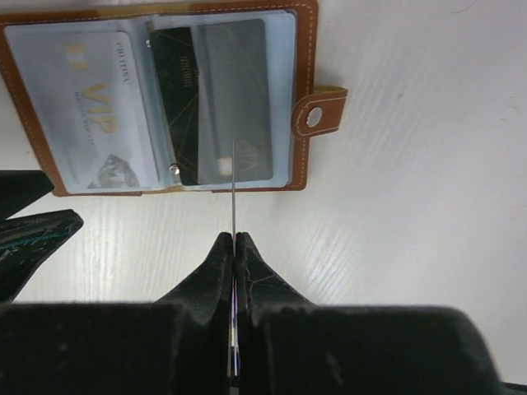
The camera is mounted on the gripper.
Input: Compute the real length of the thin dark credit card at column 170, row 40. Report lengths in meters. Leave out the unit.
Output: 0.08
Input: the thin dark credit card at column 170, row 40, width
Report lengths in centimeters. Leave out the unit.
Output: 2
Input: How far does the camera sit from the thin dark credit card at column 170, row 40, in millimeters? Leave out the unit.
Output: 162
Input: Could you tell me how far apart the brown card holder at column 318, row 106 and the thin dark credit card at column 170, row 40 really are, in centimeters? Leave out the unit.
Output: 8
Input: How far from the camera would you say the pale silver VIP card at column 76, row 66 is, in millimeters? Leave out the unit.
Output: 170
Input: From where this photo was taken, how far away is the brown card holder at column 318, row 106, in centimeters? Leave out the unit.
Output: 18
